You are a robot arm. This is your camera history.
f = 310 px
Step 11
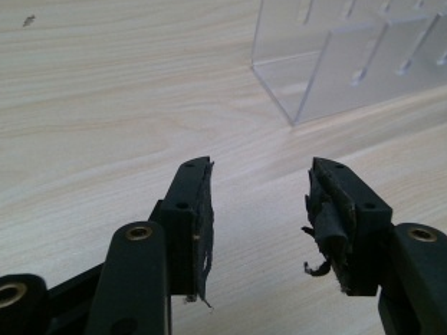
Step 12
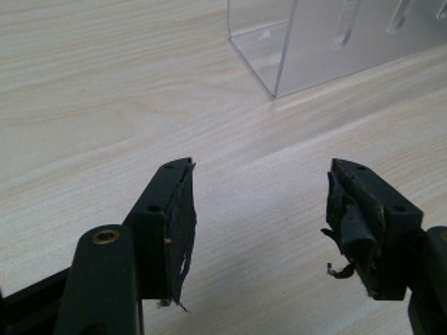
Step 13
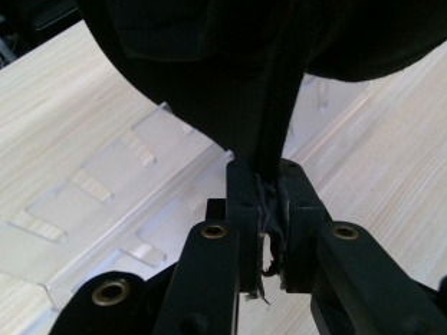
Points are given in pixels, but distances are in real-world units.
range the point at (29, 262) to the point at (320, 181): 8.1 inches
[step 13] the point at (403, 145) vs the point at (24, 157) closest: the point at (403, 145)
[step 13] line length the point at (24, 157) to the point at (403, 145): 13.5 inches
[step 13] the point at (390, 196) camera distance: 8.6 inches
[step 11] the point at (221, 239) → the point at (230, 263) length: 0.5 inches
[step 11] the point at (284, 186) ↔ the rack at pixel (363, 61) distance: 3.4 inches
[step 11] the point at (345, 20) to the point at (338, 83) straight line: 3.2 inches
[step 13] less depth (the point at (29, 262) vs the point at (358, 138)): the point at (29, 262)
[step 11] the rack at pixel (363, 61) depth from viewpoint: 7.0 inches
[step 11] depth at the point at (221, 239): 6.3 inches
